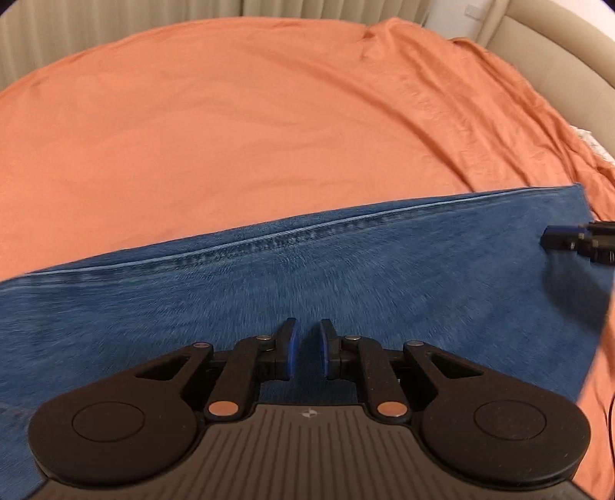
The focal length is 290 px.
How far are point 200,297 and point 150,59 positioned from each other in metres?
0.459

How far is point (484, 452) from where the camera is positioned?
0.131 feet

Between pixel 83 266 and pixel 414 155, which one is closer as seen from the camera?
pixel 83 266

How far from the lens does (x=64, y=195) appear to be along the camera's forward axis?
181mm

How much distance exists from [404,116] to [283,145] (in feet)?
0.616

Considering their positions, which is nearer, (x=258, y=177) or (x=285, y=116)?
(x=258, y=177)

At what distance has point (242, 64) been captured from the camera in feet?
1.183

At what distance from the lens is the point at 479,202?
0.261 meters

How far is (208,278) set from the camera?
168mm

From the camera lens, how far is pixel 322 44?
1.586ft

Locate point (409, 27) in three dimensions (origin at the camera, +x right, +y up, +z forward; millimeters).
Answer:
(285, 633, 566)

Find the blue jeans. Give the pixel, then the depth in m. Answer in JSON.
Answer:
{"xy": [346, 277], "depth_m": 0.179}

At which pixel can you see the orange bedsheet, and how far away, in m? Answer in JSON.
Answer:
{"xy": [230, 135], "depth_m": 0.256}

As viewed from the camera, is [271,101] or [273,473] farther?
[271,101]

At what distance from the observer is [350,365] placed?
9.8 cm

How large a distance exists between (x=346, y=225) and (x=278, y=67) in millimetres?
315

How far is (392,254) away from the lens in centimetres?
20.0

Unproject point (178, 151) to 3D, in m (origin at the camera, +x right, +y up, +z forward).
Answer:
(-0.117, 0.097, 0.232)

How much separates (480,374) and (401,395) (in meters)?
0.028
